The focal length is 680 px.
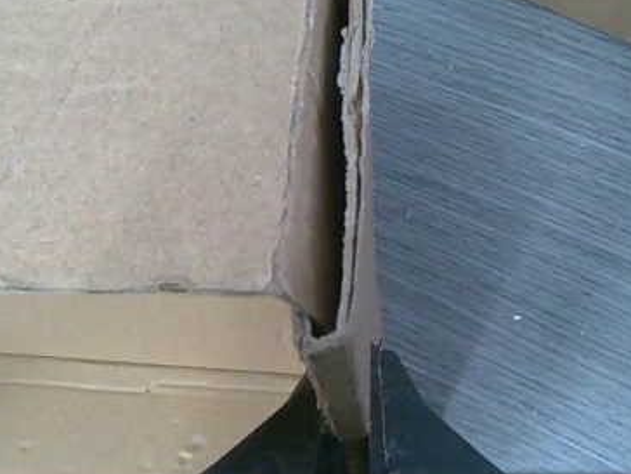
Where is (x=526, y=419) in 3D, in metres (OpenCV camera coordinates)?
(0.074, 0.063, 0.230)

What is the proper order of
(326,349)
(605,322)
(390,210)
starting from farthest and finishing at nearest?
(390,210) > (605,322) > (326,349)

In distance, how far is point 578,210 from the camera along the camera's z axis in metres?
0.231

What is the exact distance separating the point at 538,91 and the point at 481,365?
9.9 centimetres

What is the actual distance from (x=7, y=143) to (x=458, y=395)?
0.599 feet

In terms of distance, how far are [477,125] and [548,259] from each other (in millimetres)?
54

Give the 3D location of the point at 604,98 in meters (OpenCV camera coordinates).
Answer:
(0.101, -0.048, 0.233)

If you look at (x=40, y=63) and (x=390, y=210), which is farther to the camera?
(x=390, y=210)

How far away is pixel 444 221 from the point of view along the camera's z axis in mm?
244

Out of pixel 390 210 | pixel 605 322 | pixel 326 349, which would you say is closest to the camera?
pixel 326 349

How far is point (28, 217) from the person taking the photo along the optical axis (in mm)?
89

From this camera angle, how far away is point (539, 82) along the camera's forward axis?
0.784 feet

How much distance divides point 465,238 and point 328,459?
0.159 meters

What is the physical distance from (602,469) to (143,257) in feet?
0.645

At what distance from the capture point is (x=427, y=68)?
9.86 inches

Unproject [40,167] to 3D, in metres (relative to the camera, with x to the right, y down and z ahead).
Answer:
(-0.036, -0.009, 0.092)

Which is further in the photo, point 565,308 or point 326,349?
point 565,308

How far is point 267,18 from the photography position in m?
0.100

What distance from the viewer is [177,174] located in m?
0.089

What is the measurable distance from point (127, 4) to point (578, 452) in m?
0.200

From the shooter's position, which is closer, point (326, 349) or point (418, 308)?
point (326, 349)

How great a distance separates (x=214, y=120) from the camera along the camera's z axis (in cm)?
9.2

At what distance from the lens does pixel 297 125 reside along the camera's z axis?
0.090 m
